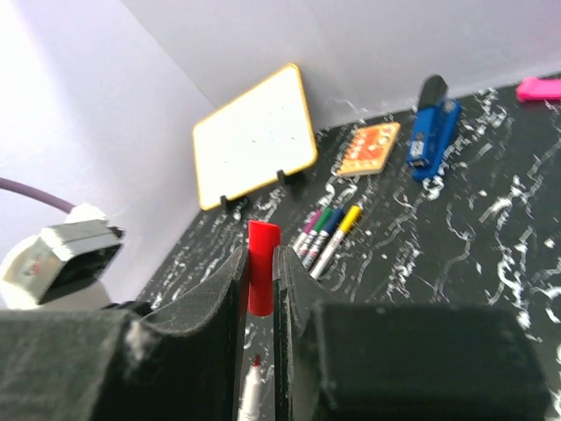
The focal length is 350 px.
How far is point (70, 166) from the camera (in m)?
0.69
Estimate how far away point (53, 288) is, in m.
0.19
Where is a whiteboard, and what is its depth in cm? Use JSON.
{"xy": [259, 135], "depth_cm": 67.6}
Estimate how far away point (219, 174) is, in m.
0.73
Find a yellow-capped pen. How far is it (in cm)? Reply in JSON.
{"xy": [353, 214], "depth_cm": 46.6}
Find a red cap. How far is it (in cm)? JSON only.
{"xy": [264, 234], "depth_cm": 13.9}
